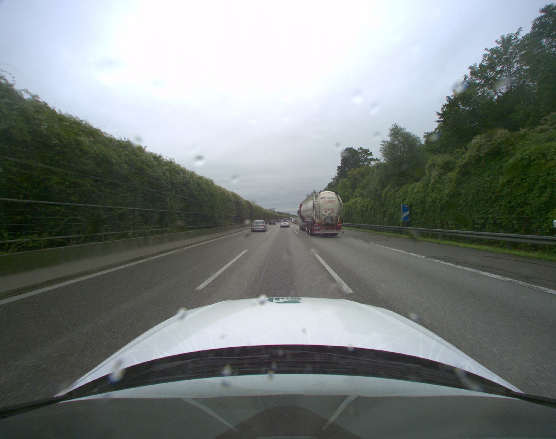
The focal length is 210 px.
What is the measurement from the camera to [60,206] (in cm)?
627

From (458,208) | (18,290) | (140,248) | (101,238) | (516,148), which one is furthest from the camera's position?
(458,208)

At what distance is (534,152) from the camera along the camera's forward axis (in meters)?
9.12

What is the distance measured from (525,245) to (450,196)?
469 cm

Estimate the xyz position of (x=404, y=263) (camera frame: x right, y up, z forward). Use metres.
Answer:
(4.02, -1.45, 6.80)

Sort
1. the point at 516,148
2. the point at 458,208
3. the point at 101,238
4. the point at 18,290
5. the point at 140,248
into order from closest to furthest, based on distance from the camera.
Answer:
1. the point at 18,290
2. the point at 101,238
3. the point at 140,248
4. the point at 516,148
5. the point at 458,208

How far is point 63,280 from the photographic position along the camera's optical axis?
538cm

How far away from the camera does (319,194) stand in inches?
623

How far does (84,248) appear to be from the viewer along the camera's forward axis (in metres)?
6.30

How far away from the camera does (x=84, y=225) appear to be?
22.7 ft

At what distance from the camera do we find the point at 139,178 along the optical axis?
30.1ft

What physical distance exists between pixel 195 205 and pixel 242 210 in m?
16.3

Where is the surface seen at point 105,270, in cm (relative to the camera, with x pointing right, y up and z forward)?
(-545, -159, 640)

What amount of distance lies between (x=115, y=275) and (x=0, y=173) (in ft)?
11.2

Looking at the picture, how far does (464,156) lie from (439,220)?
4424mm

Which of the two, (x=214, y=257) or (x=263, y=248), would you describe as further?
(x=263, y=248)

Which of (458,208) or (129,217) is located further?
(458,208)

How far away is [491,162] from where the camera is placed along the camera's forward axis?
460 inches

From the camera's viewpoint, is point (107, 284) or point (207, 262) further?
point (207, 262)

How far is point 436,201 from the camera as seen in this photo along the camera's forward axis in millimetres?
15297

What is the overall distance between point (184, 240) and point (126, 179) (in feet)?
15.3

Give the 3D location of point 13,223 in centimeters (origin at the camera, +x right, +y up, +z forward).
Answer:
(-674, -14, 523)

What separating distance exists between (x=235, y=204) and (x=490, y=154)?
25.1m
